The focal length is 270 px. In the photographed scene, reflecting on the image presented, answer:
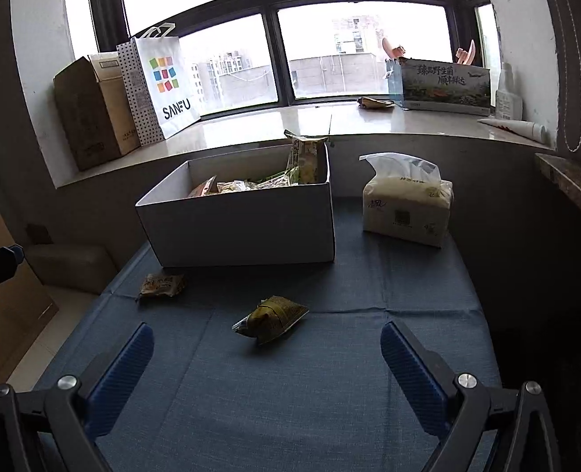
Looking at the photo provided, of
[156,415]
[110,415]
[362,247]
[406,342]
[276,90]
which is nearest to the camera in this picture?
[110,415]

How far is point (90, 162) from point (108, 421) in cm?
101.6

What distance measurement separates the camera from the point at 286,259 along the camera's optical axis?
0.39 metres

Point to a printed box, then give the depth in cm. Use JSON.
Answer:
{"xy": [440, 85], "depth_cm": 61.8}

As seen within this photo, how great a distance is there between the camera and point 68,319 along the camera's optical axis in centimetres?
65.9

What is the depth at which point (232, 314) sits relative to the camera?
32.6cm

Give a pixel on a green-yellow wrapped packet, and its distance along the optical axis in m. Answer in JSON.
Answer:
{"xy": [272, 319], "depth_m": 0.276}

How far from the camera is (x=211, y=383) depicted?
0.806 feet

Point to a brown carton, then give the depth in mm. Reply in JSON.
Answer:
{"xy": [91, 110], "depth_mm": 653}

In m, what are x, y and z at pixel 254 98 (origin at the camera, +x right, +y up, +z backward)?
(-0.138, 0.565, -1.015)

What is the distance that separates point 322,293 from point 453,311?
168 millimetres

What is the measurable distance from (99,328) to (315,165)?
0.43 meters

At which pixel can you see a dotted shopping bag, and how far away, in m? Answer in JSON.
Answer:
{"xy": [163, 84], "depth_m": 0.798}

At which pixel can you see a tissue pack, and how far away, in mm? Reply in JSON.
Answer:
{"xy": [405, 203], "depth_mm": 369}

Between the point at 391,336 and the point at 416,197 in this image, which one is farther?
the point at 416,197

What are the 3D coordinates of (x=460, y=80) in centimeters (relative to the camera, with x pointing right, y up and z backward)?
(50.9, 45.2, -59.3)

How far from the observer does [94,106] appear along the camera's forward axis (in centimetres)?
64.6

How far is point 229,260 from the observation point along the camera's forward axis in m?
0.40

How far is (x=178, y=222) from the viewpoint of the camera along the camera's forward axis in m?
0.37

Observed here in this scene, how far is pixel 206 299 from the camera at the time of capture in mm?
353

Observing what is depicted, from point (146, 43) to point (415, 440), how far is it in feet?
3.74

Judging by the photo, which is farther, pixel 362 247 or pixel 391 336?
pixel 362 247

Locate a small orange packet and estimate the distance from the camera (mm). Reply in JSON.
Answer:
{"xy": [161, 285], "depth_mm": 360}
